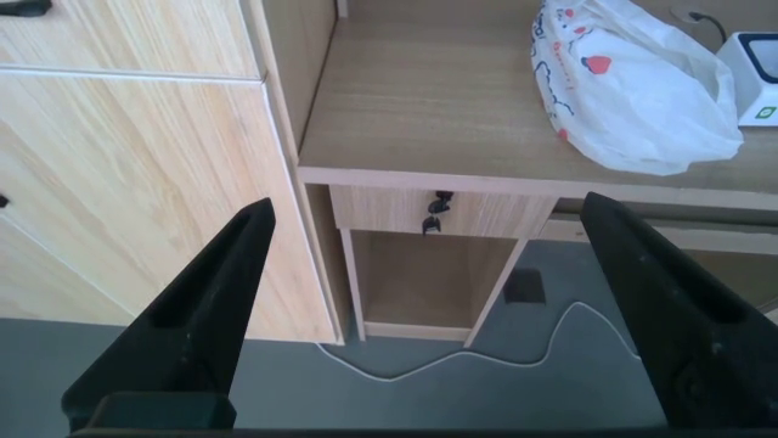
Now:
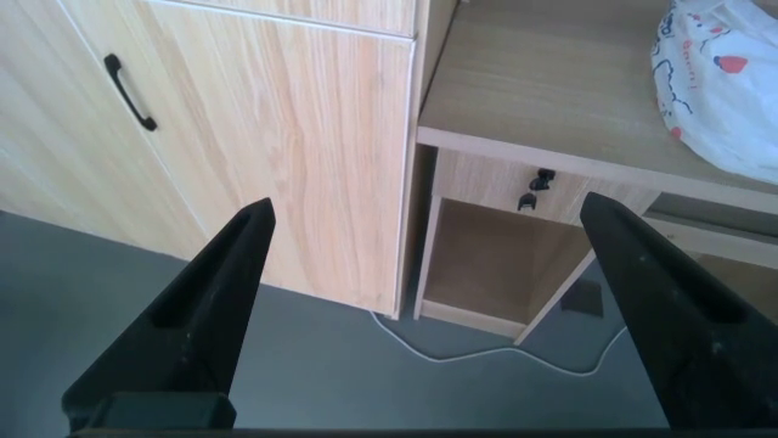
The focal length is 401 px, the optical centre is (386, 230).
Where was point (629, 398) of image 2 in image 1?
[580, 379]
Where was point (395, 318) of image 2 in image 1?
[341, 343]
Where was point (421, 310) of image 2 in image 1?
[365, 332]
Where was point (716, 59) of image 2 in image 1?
[583, 60]
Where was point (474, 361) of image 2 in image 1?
[427, 373]
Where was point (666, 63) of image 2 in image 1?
[543, 65]
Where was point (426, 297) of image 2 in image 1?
[366, 319]
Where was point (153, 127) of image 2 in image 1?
[5, 202]
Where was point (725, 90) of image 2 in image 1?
[596, 91]
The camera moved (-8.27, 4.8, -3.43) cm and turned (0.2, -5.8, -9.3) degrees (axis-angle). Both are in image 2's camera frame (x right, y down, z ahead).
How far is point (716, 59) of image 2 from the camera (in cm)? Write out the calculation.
In image 1: (583, 60)
Lens distortion: small
With the camera's turn undone = (583, 60) rotated by (-0.2, 5.8, 9.3) degrees = (663, 91)
Shift in x = 663 - 716 = -53 px
Pixels from centre = 663 - 386 = 277 px
Depth = (focal length · move right - pixels from centre · move ahead) / shift = (401 · (-8.27) - 277 · (-3.43)) / (-53) = (-3316.27 - (-950.11)) / (-53) = -2366.16 / (-53) = 44.6 cm
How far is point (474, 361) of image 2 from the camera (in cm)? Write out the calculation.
In image 1: (427, 373)
Lens distortion: small
With the camera's turn undone = (427, 373) rotated by (-0.2, 5.8, 9.3) degrees = (444, 385)
Shift in x = 444 - 474 = -30 px
Pixels from centre = 444 - 386 = 58 px
Depth = (focal length · move right - pixels from centre · move ahead) / shift = (401 · (-8.27) - 58 · (-3.43)) / (-30) = (-3316.27 - (-198.94)) / (-30) = -3117.33 / (-30) = 103.9 cm
